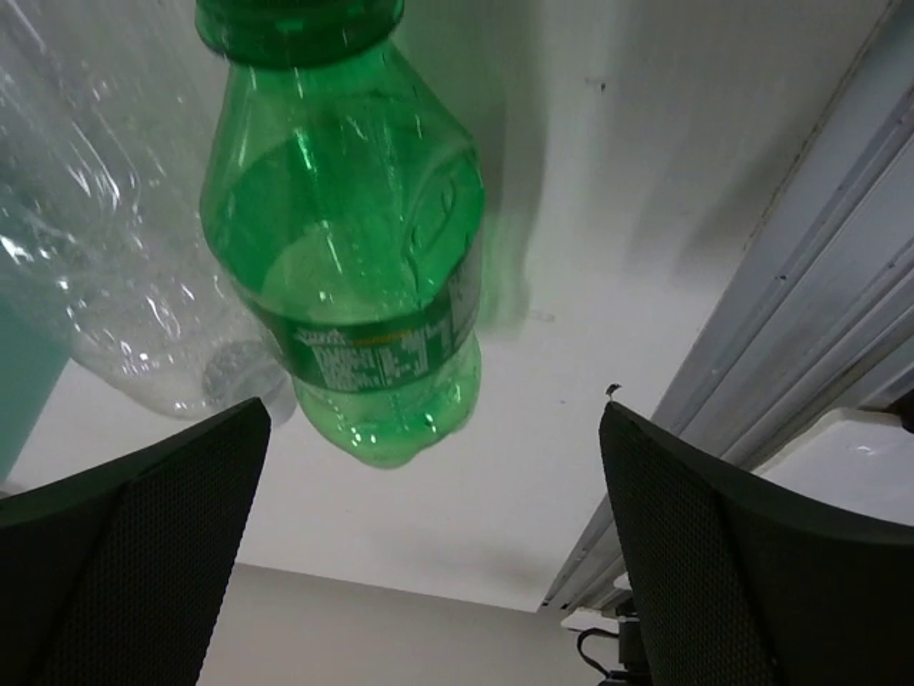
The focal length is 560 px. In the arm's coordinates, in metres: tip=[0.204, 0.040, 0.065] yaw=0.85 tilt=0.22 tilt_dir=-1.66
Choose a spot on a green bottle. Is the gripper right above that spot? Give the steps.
Green bottle: pixel (344, 199)
Going straight down, the gripper lands at: (435, 403)
Offset right in the image ≈ -0.017 m
Offset up in the image ≈ 0.061 m
Image right, in the arm's axes = (cos(yaw), sin(yaw)) = (cos(0.85), sin(0.85)) = (0.660, 0.751)
Image up, in the arm's axes = (-sin(yaw), cos(yaw)) = (-0.751, 0.660)
Move = offset right · image right + offset up · image up = -0.017 · (0.660, 0.751) + 0.061 · (-0.751, 0.660) = (-0.057, 0.027) m
New position = tip + move = (0.204, 0.040) + (-0.057, 0.027) = (0.147, 0.067) m
Distance to move = √((-0.057)² + 0.027²) = 0.063 m
Lined up (within 0.02 m)? 0.063 ≥ 0.02, so no
